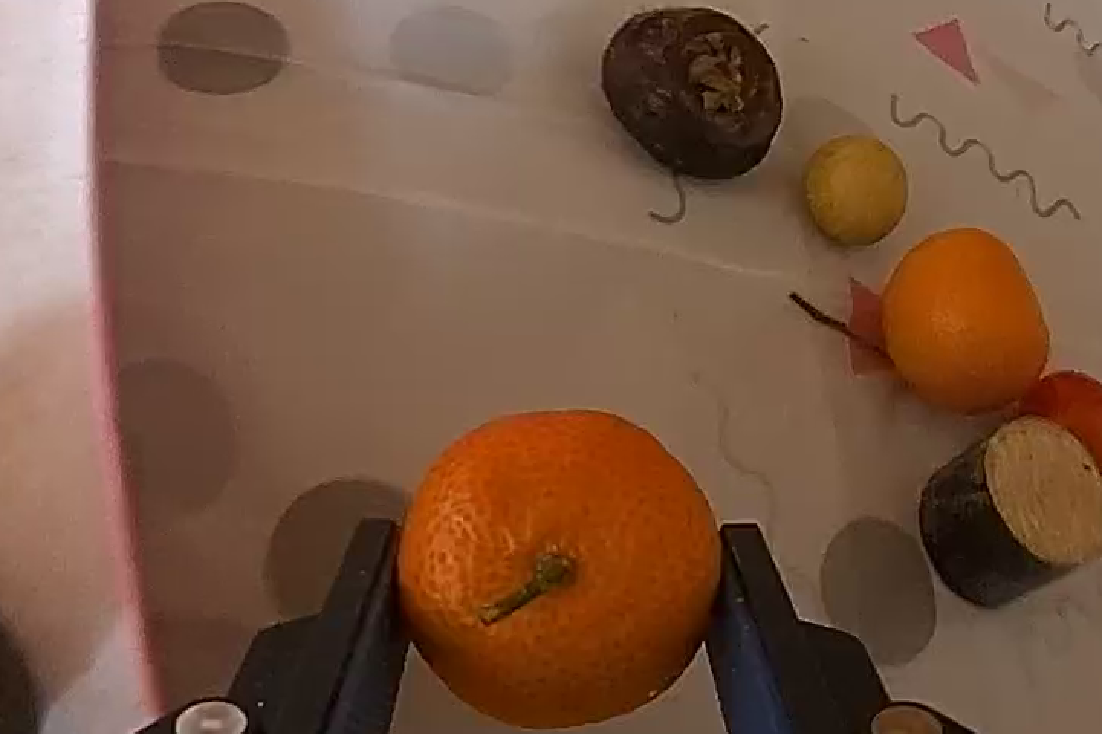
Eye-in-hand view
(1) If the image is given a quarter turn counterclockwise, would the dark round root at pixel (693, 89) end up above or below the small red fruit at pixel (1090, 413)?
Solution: Below
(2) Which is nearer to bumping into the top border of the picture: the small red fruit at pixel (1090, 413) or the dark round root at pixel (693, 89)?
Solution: The dark round root
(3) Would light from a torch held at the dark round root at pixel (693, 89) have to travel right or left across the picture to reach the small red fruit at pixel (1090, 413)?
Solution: Right
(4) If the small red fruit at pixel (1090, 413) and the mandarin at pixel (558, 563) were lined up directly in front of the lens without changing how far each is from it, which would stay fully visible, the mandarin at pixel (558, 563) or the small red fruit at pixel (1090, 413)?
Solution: The mandarin
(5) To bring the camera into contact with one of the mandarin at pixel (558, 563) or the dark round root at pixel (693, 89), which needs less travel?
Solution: The mandarin
